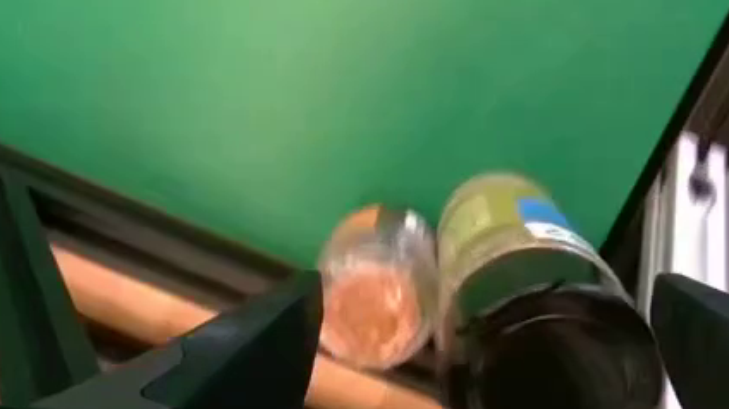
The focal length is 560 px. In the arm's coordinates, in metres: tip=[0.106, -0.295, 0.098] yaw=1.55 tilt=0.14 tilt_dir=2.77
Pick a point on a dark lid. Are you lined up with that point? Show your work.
Dark lid: at (539, 315)
Spot straight below the gripper: (434, 191)
Offset right in the picture: about 0.014 m
Offset up in the picture: about -0.005 m
Picture right, in the arm's axes = (cos(yaw), sin(yaw)) = (cos(1.55), sin(1.55)) = (0.021, 1.000)
Picture up, in the arm's axes = (-sin(yaw), cos(yaw)) = (-1.000, 0.021)
Move = offset right * picture right + offset up * picture up = 0.014 * (0.021, 1.000) + (-0.005) * (-1.000, 0.021) = (0.005, 0.014) m
New position = tip + move = (0.106, -0.295) + (0.005, 0.014) = (0.111, -0.281) m
Length of the move = sqrt(0.005^2 + 0.014^2) = 0.015 m
Lined up (within 0.02 m)? 0.015 < 0.02, so yes
